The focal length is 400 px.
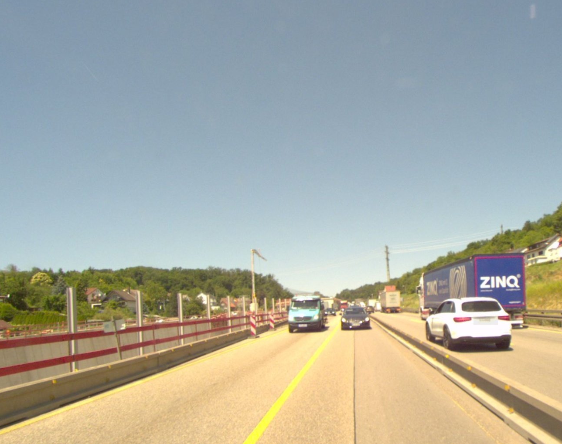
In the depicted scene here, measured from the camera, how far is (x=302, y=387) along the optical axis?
7660 millimetres

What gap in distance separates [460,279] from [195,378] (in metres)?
16.6

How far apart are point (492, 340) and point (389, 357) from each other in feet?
10.8

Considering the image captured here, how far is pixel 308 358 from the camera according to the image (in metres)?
11.9

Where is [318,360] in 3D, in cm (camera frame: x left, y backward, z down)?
(-113, -1141, 411)

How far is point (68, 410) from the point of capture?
7.08 m

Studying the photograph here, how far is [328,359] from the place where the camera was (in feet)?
38.0

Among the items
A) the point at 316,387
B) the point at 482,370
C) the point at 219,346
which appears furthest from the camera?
the point at 219,346

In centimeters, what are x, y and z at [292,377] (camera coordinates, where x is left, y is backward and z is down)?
(-27, -889, 360)

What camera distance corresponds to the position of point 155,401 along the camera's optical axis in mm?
7380

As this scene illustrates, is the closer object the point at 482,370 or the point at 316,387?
the point at 316,387

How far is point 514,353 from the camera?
30.6 feet

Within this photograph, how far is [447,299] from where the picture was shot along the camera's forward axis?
23.7 meters

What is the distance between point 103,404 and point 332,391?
4250 mm

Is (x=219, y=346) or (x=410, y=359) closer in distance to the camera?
(x=410, y=359)

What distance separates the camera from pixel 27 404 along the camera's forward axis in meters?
6.42

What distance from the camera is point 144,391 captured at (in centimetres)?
859

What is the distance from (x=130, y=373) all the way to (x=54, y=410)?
7.97 feet

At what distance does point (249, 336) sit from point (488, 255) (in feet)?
42.4

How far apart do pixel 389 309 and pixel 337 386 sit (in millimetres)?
62368

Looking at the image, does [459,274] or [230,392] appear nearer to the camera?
[230,392]

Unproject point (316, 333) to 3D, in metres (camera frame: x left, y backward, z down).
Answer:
(-2.12, -22.49, 6.47)

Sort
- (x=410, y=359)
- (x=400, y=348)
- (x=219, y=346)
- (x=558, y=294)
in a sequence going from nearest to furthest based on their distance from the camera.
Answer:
(x=410, y=359) → (x=400, y=348) → (x=219, y=346) → (x=558, y=294)
